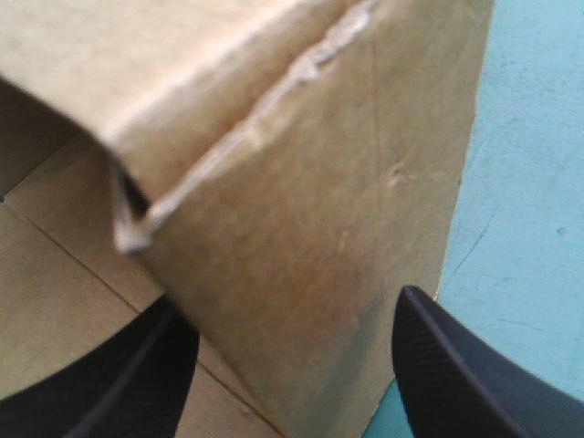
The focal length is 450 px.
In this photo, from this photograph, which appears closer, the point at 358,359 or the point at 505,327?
the point at 358,359

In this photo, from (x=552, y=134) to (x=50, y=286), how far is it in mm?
306

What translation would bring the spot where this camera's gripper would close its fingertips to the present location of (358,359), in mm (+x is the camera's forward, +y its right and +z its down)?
(21, 20, 19)

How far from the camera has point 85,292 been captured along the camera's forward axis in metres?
0.26

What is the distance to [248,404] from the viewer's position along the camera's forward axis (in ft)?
0.71

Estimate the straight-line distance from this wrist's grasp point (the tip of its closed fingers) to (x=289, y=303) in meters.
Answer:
0.04

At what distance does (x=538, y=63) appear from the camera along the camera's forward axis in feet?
0.95

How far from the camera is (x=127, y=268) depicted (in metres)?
0.27

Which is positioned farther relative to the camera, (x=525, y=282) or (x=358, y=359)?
(x=525, y=282)

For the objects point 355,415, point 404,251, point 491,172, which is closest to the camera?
point 404,251

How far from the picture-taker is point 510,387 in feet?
0.24

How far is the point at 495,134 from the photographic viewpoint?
268mm

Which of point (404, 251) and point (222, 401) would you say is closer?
point (404, 251)

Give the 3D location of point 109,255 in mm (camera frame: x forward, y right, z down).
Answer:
(272, -109, 34)

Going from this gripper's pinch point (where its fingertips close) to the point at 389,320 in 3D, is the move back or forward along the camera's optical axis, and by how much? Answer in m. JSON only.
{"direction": "forward", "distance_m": 0.028}

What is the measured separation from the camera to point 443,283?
22.8 centimetres

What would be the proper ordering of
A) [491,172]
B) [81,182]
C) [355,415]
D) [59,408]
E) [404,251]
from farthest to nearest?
1. [81,182]
2. [491,172]
3. [355,415]
4. [404,251]
5. [59,408]

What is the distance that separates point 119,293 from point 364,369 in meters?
0.16

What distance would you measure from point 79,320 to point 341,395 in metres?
0.17

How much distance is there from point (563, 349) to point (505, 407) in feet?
0.54

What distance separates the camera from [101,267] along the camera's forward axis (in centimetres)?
26.9

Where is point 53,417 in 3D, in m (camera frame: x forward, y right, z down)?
(0.062, -0.033, 0.030)

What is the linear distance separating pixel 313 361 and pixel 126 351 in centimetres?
4.7

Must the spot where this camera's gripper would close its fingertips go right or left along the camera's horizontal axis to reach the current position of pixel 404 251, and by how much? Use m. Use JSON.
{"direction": "right", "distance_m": 0.031}

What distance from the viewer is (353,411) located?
16.9 centimetres

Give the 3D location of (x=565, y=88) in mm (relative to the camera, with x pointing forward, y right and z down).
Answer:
(275, 166, -66)

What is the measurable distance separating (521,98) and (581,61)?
4.7cm
